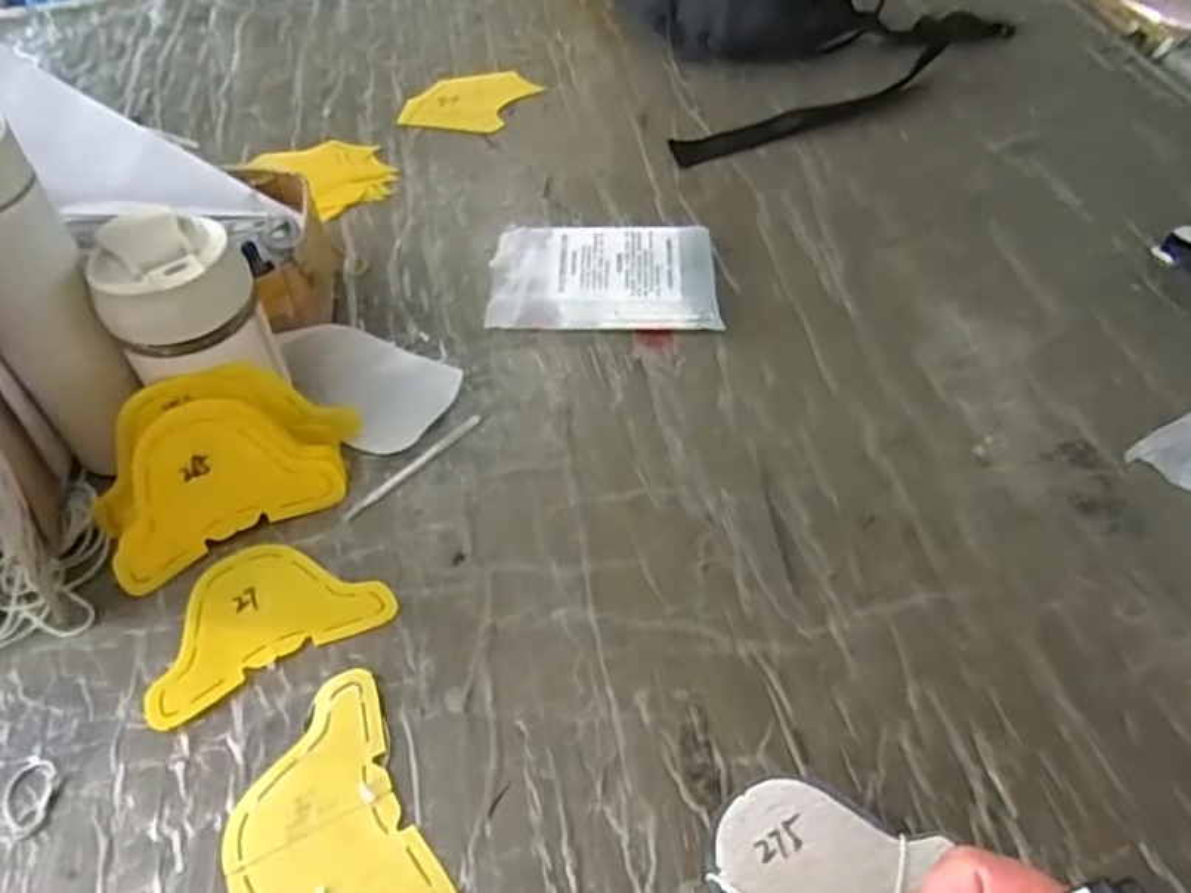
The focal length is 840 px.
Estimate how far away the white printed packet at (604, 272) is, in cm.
66.2
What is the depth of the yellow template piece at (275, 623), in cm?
49.5
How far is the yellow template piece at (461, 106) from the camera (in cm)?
84.6
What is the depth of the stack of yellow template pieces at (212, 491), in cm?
52.6
